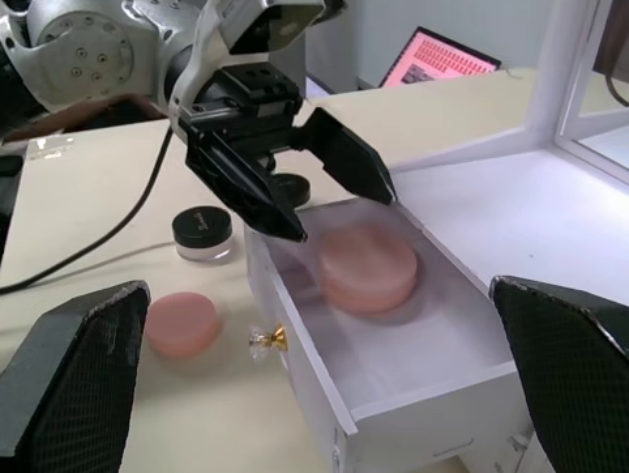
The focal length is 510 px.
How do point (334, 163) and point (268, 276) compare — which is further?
point (334, 163)

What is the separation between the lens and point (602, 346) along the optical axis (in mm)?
73

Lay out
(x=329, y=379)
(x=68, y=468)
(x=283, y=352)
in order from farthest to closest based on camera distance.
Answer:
(x=283, y=352)
(x=329, y=379)
(x=68, y=468)

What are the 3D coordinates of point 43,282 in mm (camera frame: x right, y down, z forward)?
(-228, 39, 413)

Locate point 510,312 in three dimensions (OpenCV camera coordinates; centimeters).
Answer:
(3.6, 1.4, 9.7)

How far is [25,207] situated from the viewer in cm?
51.2

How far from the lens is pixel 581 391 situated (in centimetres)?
7.8

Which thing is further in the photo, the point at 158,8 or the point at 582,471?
the point at 158,8

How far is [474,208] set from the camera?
0.283 m

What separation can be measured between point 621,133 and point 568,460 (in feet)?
1.104

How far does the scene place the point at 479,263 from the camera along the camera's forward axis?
0.244 m

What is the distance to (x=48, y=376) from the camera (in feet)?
0.197

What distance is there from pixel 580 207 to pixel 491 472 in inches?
5.73

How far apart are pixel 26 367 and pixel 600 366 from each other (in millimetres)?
77

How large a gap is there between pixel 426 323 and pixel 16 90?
10.08 inches

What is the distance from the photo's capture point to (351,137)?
28.6cm

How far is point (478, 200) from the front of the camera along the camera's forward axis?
29.0cm

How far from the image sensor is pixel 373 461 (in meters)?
0.190

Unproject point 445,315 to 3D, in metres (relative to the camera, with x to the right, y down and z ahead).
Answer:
(0.068, 0.041, 0.270)

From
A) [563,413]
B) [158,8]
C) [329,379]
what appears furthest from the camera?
[158,8]

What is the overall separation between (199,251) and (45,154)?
33.9cm

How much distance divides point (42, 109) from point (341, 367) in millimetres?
221

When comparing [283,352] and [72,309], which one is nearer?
[72,309]
